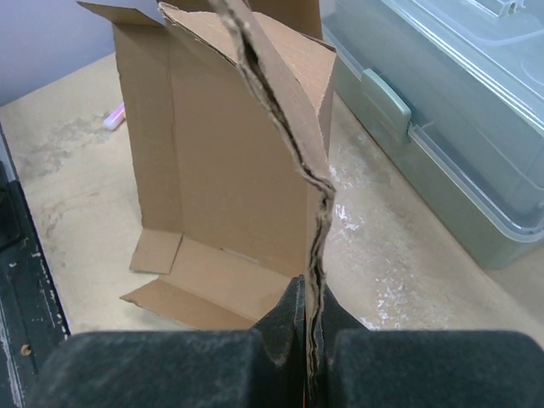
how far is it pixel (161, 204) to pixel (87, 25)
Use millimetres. 511 millimeters
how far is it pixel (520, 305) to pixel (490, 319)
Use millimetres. 37 millimeters
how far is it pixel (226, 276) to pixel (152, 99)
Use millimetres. 220 millimeters
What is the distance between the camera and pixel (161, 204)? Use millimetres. 477 millimeters
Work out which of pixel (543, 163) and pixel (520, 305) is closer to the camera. pixel (543, 163)
